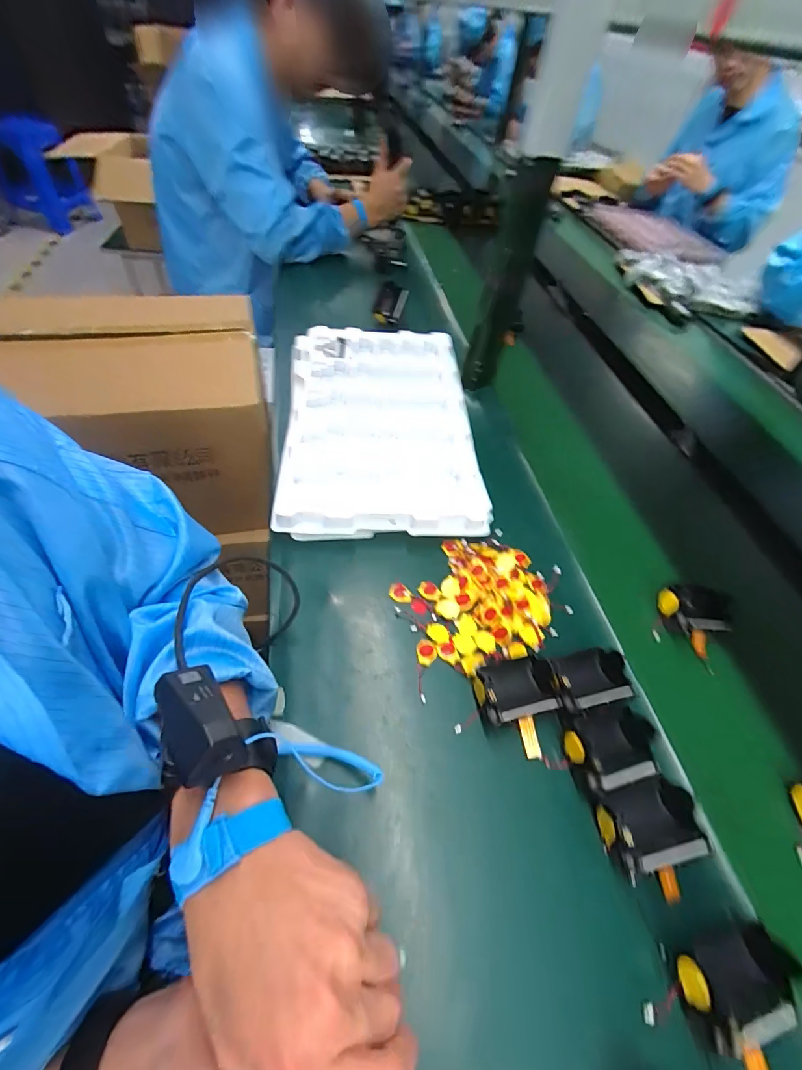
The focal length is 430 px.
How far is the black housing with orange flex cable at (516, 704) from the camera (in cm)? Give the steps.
Edge pixels: (528, 655), (528, 759)
Actual size ≈ 9.6 cm
Apparent size = 759 - 655 = 104 px
Distance = focal length × actual size / apparent size = 430 × 9.6 / 104 = 39.7 cm
